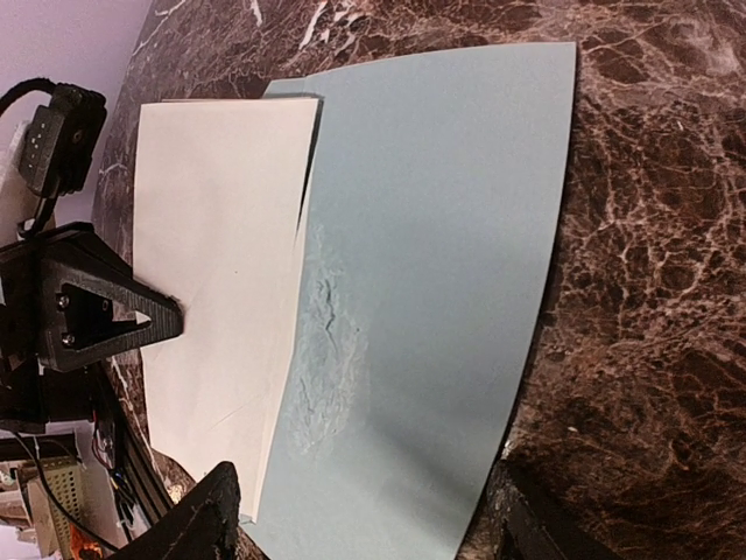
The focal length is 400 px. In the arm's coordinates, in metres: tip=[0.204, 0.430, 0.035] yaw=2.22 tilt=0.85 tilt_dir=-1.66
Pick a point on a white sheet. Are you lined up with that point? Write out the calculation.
White sheet: at (222, 166)
Spot straight below the gripper: (412, 459)
Gap right in the picture ≈ -0.082 m
Gap up in the picture ≈ 0.106 m
Picture right, in the arm's axes = (cos(yaw), sin(yaw)) = (cos(2.22), sin(2.22)) = (-0.605, 0.797)
Picture up, in the arm's axes = (-sin(yaw), cos(yaw)) = (-0.797, -0.605)
Move = gap right * picture right + gap up * picture up = -0.082 * (-0.605, 0.797) + 0.106 * (-0.797, -0.605) = (-0.035, -0.129) m
Target = tip + move = (0.204, 0.430) + (-0.035, -0.129) = (0.169, 0.301) m
Distance to move = sqrt((-0.035)^2 + (-0.129)^2) = 0.134 m
Lined up (within 0.02 m)? 0.134 >= 0.02, so no
